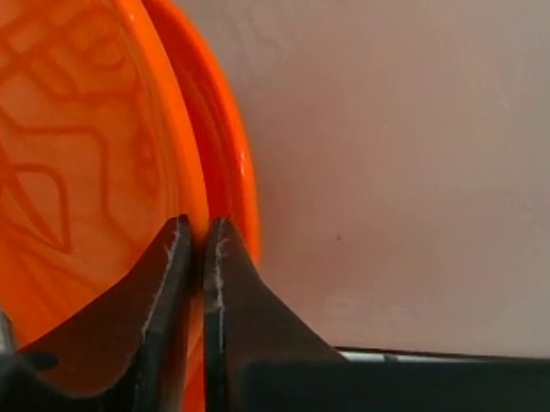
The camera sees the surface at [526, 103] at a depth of 0.162 meters.
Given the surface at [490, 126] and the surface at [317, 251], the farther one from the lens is the surface at [317, 251].
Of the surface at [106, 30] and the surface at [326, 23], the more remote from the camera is the surface at [326, 23].
